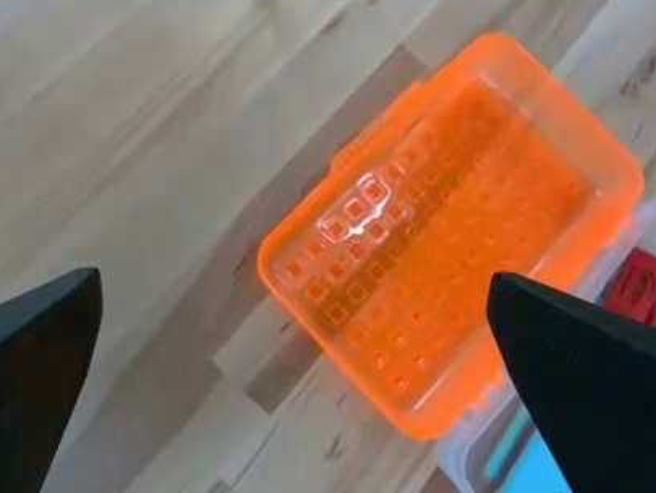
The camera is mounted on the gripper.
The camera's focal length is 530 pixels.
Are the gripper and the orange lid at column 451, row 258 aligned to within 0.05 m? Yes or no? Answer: no
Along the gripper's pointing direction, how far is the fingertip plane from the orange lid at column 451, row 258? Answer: about 0.187 m
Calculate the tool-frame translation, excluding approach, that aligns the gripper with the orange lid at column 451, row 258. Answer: right 0.103 m; down 0.081 m
